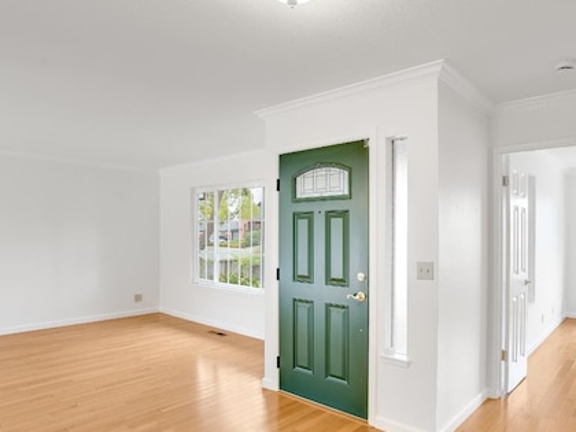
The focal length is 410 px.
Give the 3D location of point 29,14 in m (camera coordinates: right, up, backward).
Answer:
(-1.29, 1.01, -2.24)

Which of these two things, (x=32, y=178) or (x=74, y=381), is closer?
(x=74, y=381)

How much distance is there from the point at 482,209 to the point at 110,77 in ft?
9.93

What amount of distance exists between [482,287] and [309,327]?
149 centimetres

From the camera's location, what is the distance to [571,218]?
6.68 meters

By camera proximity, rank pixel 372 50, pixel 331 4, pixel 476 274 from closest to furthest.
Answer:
pixel 331 4, pixel 372 50, pixel 476 274

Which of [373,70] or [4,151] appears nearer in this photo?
[373,70]

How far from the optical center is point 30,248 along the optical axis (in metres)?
6.13

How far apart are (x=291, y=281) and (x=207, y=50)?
6.32ft

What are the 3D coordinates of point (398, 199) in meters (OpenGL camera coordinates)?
(0.84, 0.12, -3.04)

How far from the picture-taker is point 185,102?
3.61 meters

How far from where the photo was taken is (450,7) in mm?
2003

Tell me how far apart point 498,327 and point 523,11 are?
2.47 metres

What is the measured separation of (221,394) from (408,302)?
1886mm

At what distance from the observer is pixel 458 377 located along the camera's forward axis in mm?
2917

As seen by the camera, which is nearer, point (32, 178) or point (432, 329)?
point (432, 329)

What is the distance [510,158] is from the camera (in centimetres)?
361

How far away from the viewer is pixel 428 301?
2.71m

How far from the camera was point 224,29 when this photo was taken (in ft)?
7.57

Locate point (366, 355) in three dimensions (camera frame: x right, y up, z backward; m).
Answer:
(0.60, -1.05, -2.98)

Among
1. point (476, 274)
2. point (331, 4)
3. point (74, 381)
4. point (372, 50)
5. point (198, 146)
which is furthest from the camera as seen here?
point (198, 146)

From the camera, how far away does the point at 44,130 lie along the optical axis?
4757 millimetres

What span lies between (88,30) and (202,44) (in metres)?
0.60
